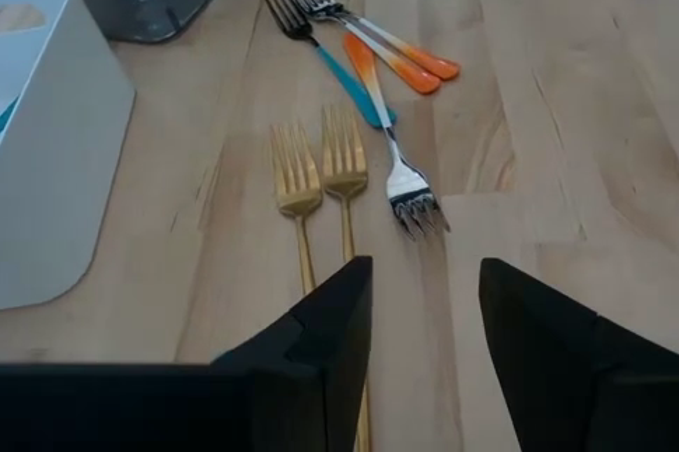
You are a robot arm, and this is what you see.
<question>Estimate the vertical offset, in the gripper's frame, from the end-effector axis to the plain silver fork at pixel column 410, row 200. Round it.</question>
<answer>3 cm down</answer>
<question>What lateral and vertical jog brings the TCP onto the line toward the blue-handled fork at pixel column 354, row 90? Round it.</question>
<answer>4 cm left and 2 cm up</answer>
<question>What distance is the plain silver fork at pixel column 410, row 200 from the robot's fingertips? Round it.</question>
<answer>15 cm</answer>
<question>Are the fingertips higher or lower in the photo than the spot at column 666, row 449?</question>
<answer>higher</answer>
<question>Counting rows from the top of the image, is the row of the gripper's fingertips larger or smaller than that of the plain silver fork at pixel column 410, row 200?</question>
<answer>larger</answer>
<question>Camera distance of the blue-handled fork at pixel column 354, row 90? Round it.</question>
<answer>32 cm</answer>
